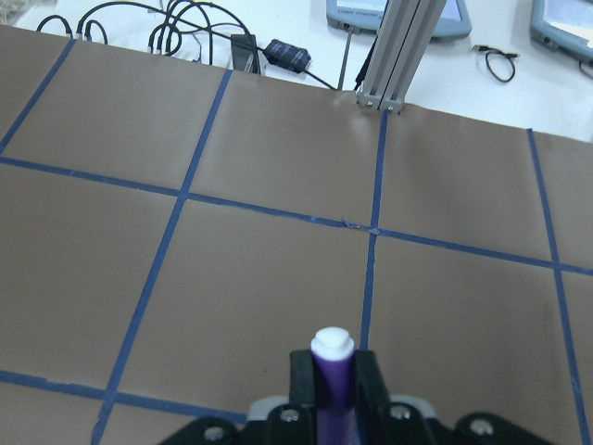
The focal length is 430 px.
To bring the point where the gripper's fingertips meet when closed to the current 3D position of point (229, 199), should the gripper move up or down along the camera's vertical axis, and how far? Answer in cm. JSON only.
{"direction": "up", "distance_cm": 8.8}

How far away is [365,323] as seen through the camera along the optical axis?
48.3 centimetres

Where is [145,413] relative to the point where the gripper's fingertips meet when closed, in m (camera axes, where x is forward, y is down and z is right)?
(0.250, 0.123, -0.159)

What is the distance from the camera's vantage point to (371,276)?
0.51 meters

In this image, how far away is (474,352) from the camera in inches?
18.93

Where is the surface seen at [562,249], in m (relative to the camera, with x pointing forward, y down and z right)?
(0.567, 0.034, 0.349)

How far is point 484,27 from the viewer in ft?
3.05

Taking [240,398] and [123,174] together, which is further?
[123,174]

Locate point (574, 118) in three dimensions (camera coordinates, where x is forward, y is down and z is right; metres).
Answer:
(0.818, -0.202, 0.527)

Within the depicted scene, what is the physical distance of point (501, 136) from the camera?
66.0cm

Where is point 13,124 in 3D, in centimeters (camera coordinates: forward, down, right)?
(56.2, -13.1, -37.5)

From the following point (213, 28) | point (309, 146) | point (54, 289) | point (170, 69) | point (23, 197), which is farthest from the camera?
point (213, 28)

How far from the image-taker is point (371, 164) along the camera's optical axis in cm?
60.1

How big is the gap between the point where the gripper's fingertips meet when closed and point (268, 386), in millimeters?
299

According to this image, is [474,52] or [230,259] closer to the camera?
[230,259]

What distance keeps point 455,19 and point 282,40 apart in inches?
14.14

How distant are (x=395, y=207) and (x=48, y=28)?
2.146 ft

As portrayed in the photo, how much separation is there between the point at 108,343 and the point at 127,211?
15.8cm

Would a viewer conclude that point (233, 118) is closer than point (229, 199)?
No

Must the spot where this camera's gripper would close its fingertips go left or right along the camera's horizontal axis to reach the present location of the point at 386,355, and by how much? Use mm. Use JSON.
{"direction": "right", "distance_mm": 83}

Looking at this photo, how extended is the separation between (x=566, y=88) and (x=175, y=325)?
0.87m

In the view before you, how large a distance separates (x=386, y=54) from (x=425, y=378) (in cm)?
40.6

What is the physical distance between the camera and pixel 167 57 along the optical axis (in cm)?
65.9

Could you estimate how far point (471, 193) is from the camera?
0.60 metres

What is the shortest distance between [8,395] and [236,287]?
23.7 centimetres

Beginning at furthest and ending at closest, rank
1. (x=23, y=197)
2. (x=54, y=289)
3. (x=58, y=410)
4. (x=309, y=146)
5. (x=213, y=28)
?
(x=213, y=28) → (x=309, y=146) → (x=23, y=197) → (x=54, y=289) → (x=58, y=410)

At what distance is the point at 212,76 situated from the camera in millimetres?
651
